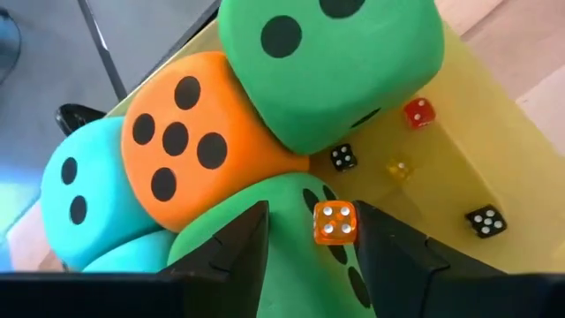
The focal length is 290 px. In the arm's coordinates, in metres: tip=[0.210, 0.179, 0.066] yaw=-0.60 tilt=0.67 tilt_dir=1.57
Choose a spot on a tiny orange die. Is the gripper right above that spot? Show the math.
Tiny orange die: pixel (335, 222)
Going straight down, the gripper lands at: (311, 211)
Error right in the picture ≈ 0.011 m
Error up in the picture ≈ -0.004 m
Picture right, in the arm's axes = (cos(yaw), sin(yaw)) = (cos(-0.60), sin(-0.60)) = (0.825, -0.565)
Picture up, in the arm's axes = (-sin(yaw), cos(yaw)) = (0.565, 0.825)
Move = error right * picture right + error up * picture up = 0.011 * (0.825, -0.565) + (-0.004) * (0.565, 0.825) = (0.007, -0.010) m
Goal = tip + move = (0.210, 0.179) + (0.007, -0.010) = (0.217, 0.169) m
Length of the move = sqrt(0.007^2 + (-0.010)^2) = 0.012 m
Lined up (within 0.02 m)? 0.012 < 0.02, so yes
